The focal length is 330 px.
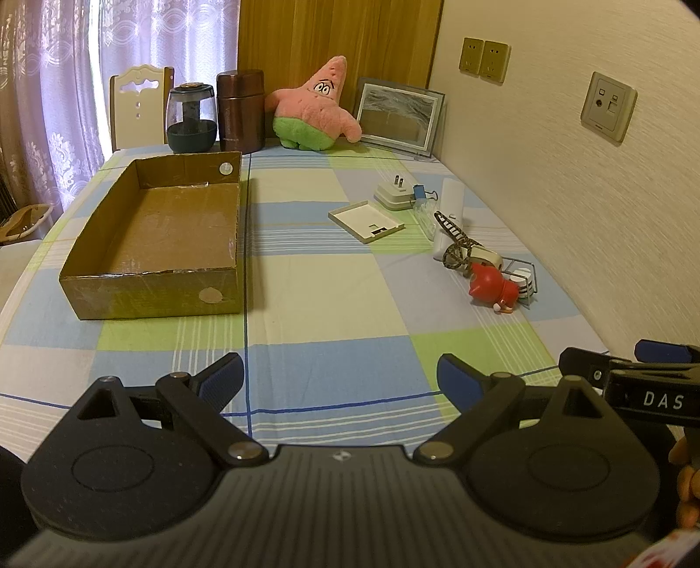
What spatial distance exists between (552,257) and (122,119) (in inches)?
63.66

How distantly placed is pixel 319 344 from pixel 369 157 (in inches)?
20.80

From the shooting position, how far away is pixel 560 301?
40.4 cm

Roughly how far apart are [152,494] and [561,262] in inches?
21.63

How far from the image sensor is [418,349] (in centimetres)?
32.6

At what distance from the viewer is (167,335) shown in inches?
11.99

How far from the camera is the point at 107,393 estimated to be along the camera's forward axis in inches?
2.88

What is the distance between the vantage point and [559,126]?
0.390 meters

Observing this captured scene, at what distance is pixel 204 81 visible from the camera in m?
1.280

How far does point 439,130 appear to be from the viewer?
750 millimetres

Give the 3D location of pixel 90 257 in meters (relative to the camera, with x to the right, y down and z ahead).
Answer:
(-0.322, -0.026, 0.330)

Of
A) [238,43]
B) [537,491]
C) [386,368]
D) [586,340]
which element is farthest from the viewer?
[238,43]

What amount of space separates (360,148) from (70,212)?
664 mm

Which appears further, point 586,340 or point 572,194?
point 572,194

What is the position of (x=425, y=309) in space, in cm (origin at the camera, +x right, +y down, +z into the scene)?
(9.8, 3.7, 37.1)

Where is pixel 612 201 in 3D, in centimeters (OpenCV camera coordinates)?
(36.8, -10.4, 31.9)

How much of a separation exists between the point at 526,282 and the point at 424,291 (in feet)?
0.449

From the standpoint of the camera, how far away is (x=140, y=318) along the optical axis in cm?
31.1

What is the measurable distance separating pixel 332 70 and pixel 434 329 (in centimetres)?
61.8

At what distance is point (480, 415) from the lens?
7.1 centimetres

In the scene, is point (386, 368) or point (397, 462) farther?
point (386, 368)

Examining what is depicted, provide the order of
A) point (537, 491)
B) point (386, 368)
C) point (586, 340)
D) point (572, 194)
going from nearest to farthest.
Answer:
point (537, 491), point (386, 368), point (586, 340), point (572, 194)

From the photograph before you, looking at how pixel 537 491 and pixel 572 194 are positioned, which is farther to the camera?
pixel 572 194
